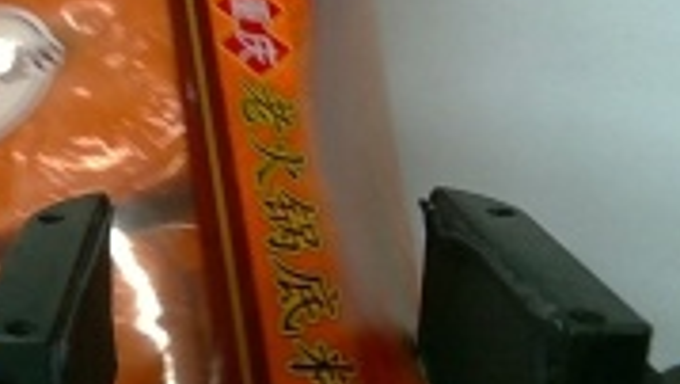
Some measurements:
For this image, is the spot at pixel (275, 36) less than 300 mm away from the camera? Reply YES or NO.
YES
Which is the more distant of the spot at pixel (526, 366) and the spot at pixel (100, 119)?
the spot at pixel (100, 119)
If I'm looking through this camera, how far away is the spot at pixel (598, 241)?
133 mm
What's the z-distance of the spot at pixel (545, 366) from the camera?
73 mm
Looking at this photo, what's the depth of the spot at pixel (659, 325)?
126 mm
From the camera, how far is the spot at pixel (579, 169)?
141 mm
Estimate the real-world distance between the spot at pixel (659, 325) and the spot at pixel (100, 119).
92 mm
